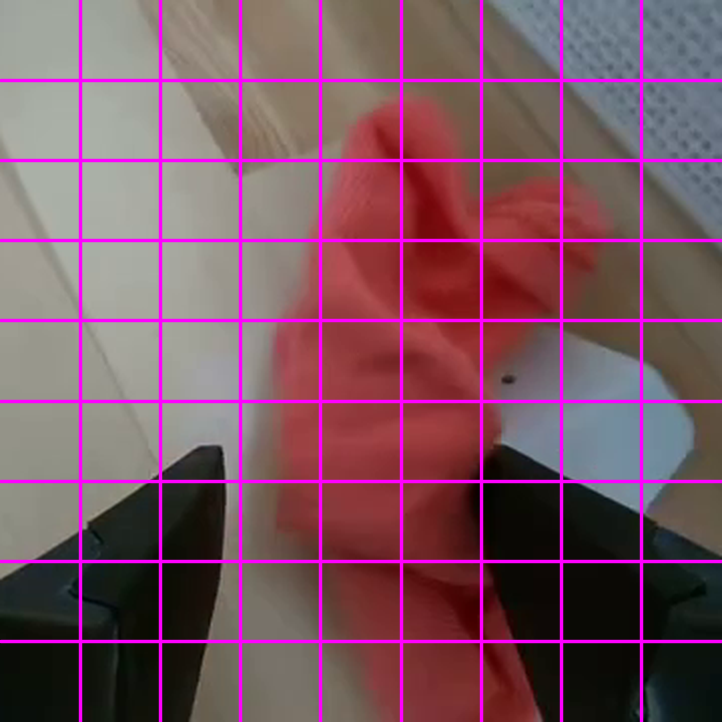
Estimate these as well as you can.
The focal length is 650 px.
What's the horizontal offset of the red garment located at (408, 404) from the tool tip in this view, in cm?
0.9 cm right.
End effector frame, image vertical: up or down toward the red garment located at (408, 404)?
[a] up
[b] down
[a]
